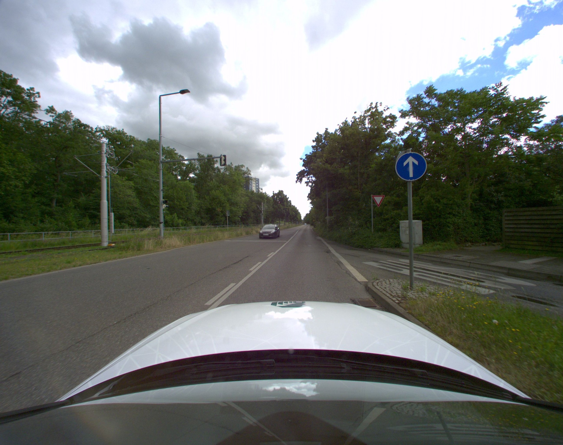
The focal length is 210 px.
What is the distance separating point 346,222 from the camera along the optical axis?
738 inches

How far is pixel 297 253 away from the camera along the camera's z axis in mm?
10794

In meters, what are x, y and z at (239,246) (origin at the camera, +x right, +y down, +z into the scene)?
(-3.23, 1.74, 14.78)

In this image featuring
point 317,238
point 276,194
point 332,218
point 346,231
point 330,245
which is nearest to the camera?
point 330,245

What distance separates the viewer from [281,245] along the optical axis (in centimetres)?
1518

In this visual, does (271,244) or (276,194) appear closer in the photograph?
(271,244)

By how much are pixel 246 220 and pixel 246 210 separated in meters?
3.51

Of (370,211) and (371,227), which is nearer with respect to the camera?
(371,227)

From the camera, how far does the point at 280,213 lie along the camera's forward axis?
5684 cm

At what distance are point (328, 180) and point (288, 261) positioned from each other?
12.8 meters

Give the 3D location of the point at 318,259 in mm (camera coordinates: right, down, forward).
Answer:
(1416, 1613, 8937)

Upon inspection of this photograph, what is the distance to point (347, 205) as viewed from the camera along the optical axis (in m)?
20.0

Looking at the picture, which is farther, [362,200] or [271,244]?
[362,200]

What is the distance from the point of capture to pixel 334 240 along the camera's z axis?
1829 centimetres

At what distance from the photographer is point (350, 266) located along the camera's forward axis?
7572 mm

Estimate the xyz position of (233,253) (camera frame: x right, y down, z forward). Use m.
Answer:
(-2.74, 1.67, 11.21)

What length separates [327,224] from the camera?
21.5 metres

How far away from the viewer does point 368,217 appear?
15.7m

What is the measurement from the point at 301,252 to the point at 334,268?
4.22 m

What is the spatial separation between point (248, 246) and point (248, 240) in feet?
18.3

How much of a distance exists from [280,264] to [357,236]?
792 cm

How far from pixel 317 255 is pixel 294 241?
8.18 meters

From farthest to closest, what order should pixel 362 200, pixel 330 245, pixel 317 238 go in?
pixel 317 238 → pixel 362 200 → pixel 330 245
